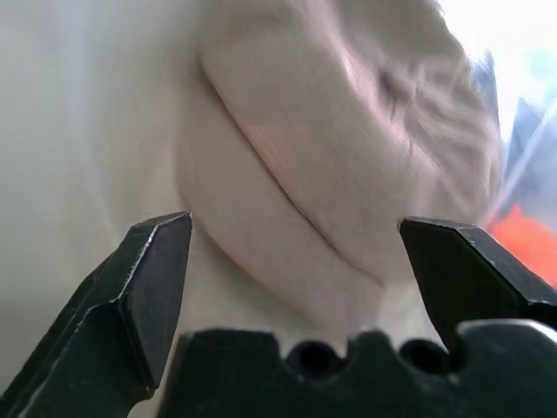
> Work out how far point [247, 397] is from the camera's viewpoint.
4.6 cm
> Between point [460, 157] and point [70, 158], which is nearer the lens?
point [70, 158]
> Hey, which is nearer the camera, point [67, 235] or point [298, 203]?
point [67, 235]
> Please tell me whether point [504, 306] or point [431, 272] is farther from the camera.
point [431, 272]
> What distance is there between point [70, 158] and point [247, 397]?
9.0 cm
